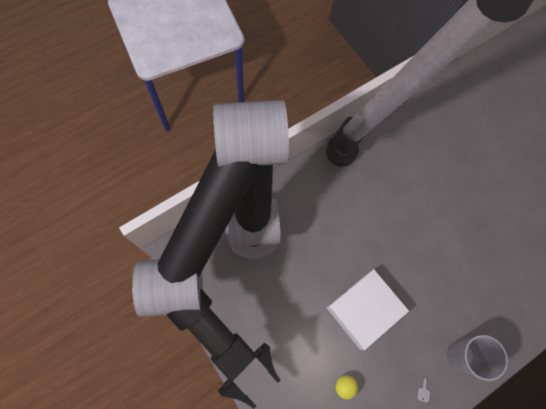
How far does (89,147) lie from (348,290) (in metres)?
1.552

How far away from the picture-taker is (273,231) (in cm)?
89.0

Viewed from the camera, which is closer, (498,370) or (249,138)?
(249,138)

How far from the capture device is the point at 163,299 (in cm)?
71.6

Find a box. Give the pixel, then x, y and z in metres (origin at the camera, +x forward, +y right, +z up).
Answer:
(367, 309), at (0.949, 0.203, -0.227)

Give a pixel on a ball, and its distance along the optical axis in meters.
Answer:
(346, 386), 0.902 meters

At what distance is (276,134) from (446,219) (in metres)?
0.624

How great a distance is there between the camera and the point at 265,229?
0.888 meters

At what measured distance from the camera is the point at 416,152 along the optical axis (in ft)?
3.658

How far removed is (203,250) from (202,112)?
4.994ft

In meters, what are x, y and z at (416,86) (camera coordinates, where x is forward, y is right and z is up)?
(0.714, 0.233, 0.192)

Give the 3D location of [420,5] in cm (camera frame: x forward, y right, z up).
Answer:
(168.7, 56.9, 76.7)

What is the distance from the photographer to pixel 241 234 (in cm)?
88.6

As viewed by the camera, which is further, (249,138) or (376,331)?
(376,331)

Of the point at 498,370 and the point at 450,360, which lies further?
the point at 450,360

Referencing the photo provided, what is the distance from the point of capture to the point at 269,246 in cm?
99.1

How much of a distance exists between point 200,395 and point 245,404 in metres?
0.920

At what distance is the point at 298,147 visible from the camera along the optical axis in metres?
1.064

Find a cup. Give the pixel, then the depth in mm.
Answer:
(478, 357), 949 mm

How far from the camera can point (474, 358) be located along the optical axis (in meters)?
0.964
